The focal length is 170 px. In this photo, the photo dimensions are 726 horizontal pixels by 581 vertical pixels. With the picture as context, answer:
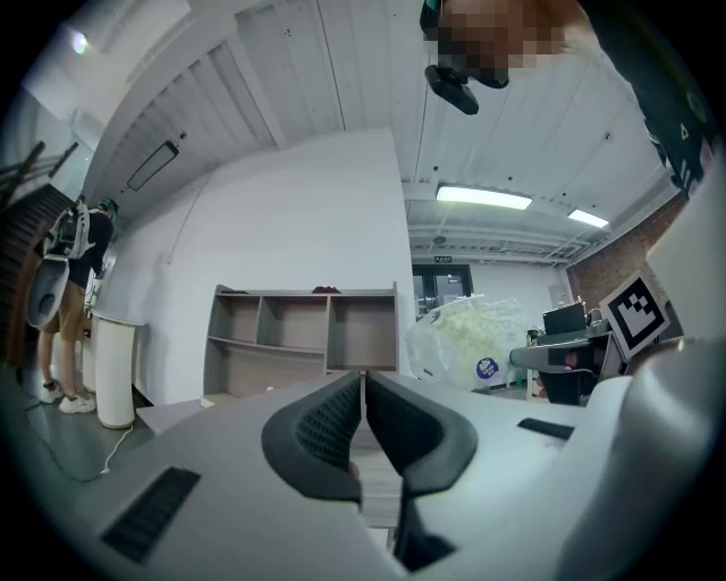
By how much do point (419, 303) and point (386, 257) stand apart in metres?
2.652

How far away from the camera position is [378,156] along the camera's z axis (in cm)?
107.3

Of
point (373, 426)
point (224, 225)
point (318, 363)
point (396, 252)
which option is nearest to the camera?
point (373, 426)

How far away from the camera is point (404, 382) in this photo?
3.38 inches

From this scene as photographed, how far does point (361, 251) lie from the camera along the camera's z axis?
829 mm

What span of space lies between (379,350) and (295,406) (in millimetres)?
664

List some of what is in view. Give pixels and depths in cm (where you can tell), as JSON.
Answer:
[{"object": "person", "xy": [78, 296]}, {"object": "pack", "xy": [469, 336], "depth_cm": 19.0}]

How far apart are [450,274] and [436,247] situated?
27.60 inches

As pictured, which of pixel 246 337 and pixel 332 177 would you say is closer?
pixel 246 337

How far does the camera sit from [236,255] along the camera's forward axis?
2.903 feet

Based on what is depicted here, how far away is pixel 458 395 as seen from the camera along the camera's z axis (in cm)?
6.8

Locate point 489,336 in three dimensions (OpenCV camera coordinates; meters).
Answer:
(0.160, 0.060, 0.184)

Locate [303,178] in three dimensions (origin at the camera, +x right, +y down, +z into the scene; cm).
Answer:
(-41.9, -77.2, 104.2)

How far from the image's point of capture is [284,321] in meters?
0.748

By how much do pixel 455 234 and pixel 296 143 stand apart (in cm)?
273.5

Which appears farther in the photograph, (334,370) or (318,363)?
(318,363)

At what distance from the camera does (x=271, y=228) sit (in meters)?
0.920

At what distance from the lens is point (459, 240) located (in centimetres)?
291.7
